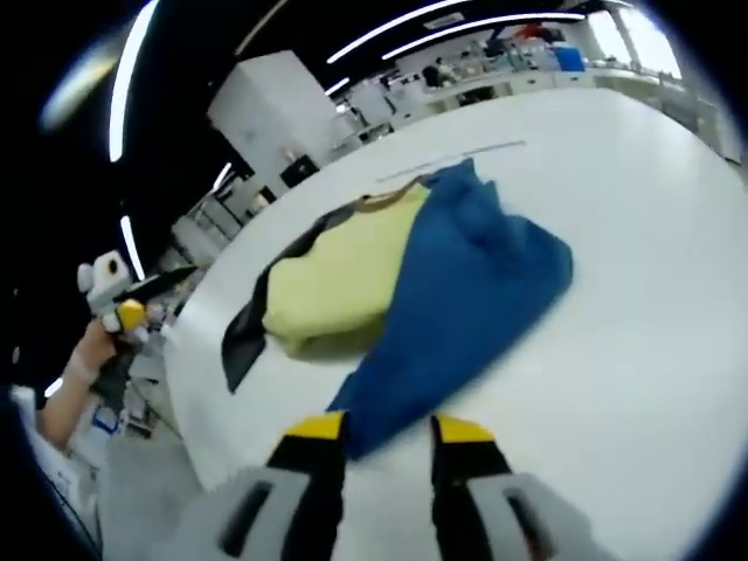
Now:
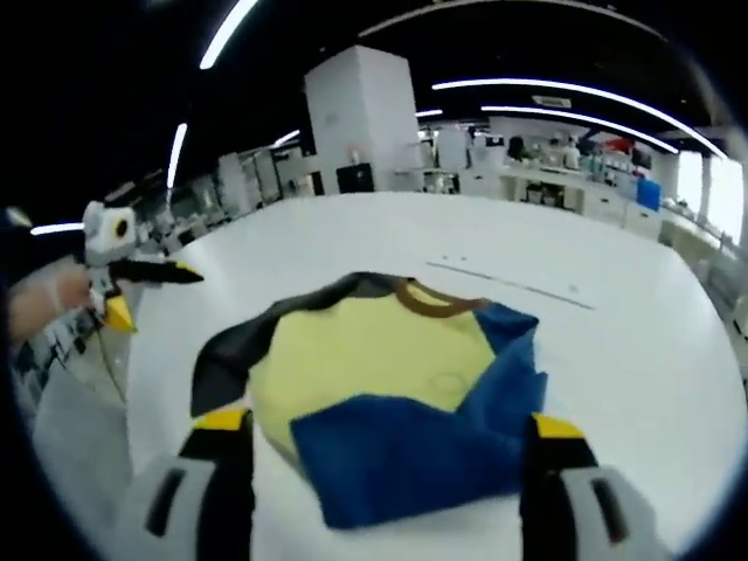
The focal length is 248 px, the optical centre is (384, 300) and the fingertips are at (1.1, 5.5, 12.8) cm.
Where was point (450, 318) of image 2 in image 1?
[402, 198]
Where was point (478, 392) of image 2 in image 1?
[435, 215]
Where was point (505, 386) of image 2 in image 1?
[455, 200]
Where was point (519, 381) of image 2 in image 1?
[468, 195]
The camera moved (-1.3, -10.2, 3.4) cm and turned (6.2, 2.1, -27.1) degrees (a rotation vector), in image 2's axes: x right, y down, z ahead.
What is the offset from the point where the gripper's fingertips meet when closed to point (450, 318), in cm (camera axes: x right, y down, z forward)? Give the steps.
Same point in image 1: (402, 198)
Lens distortion: too large to triangulate
Estimated depth ≈ 29.0 cm
Right of the camera ≈ 7.9 cm
Down from the camera ≈ 2.1 cm
Offset = (right, down, depth) − fingertips = (7.9, 2.1, 29.0) − (1.1, 5.5, 12.8) = (6.8, -3.4, 16.2) cm
Between the fingers? no
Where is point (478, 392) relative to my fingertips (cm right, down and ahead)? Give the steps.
Same point in image 1: (435, 215)
Lens distortion: too large to triangulate
Estimated depth ≈ 16.1 cm
Right of the camera ≈ 6.8 cm
Down from the camera ≈ 6.6 cm
Offset = (right, down, depth) − fingertips = (6.8, 6.6, 16.1) − (1.1, 5.5, 12.8) = (5.7, 1.1, 3.3) cm
Between the fingers? no
